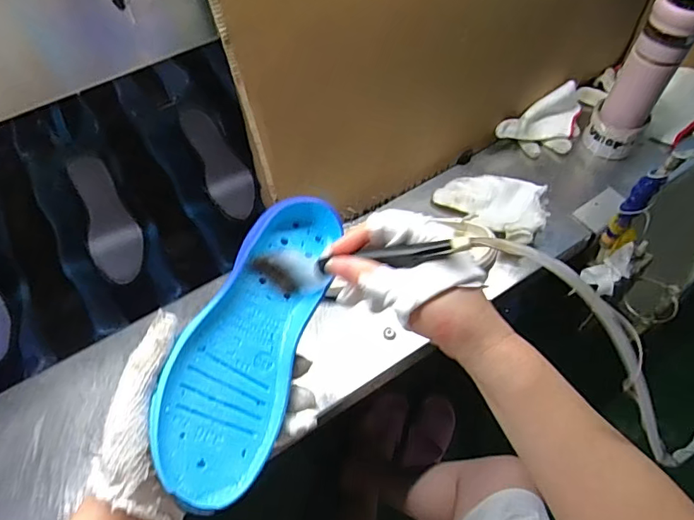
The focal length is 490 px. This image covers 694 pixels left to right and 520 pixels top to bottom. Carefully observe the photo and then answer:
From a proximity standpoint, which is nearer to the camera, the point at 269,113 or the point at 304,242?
the point at 304,242

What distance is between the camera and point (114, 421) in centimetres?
31.9

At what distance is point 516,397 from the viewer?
0.31 metres

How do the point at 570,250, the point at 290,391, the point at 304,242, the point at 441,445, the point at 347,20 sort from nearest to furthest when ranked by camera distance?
1. the point at 290,391
2. the point at 304,242
3. the point at 347,20
4. the point at 570,250
5. the point at 441,445

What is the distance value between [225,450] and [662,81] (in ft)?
2.45

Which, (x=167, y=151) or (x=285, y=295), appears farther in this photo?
(x=167, y=151)

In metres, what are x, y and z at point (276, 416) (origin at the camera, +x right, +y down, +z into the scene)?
(-0.050, 0.111, 0.349)

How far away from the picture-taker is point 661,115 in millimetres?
850

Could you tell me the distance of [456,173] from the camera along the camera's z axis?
0.79 meters

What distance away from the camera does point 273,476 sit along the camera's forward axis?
3.941ft

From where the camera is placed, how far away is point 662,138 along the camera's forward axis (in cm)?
80.8

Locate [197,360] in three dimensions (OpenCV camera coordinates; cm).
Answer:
(-10.4, 7.0, 34.6)

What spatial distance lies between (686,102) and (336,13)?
706mm

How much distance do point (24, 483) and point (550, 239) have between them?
0.73m

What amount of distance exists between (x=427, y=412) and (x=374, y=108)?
890 millimetres

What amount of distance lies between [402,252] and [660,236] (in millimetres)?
894

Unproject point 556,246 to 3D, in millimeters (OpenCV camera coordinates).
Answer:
(301, -20, 704)

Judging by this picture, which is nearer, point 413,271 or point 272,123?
point 413,271

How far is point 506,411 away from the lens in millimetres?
320

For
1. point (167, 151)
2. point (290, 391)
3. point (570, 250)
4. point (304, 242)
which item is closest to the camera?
point (290, 391)

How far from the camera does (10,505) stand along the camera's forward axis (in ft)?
1.81

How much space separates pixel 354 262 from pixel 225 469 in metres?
0.16

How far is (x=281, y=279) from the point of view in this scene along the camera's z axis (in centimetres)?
37.6
